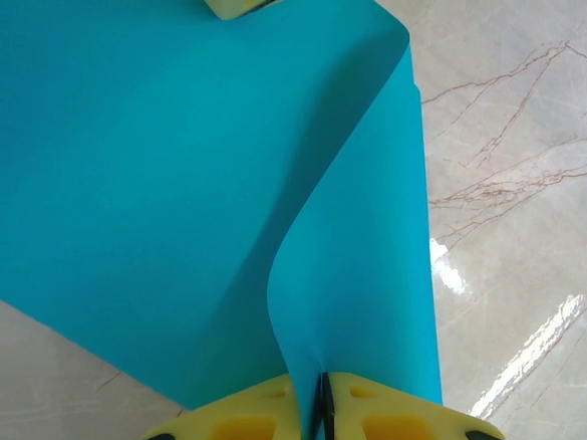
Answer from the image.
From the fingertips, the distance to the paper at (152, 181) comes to 0.060 metres.
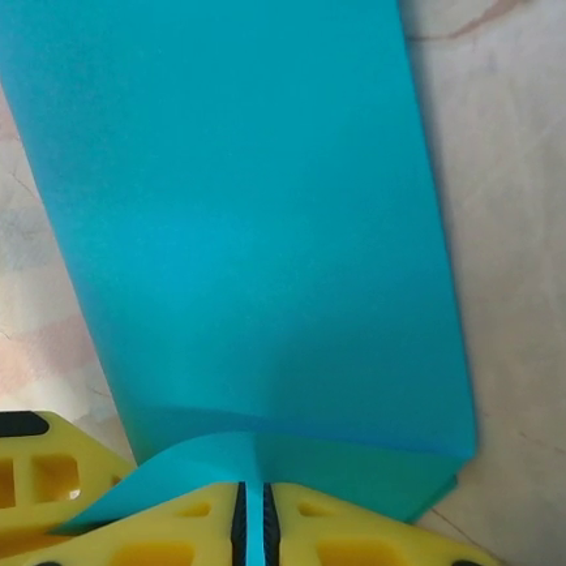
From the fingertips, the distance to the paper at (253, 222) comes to 0.051 metres.
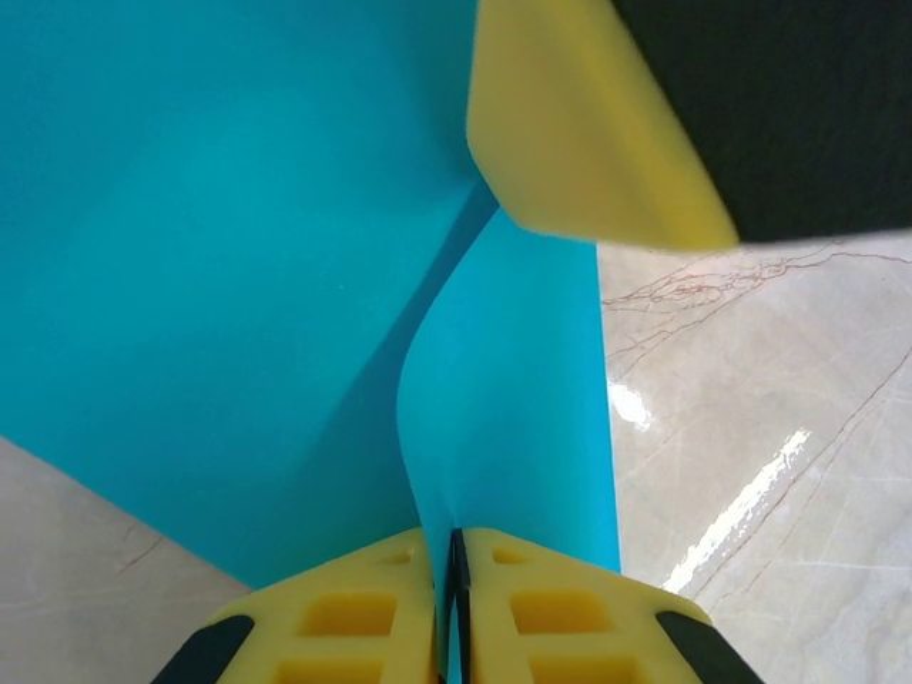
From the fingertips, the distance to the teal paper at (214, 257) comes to 0.060 metres.
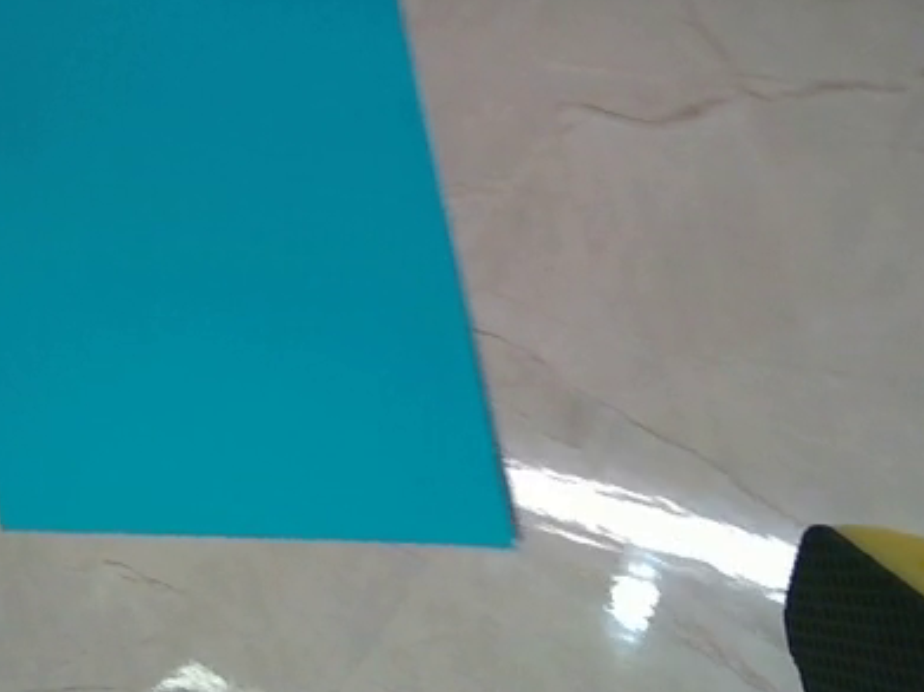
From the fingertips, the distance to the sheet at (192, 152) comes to 0.157 metres.
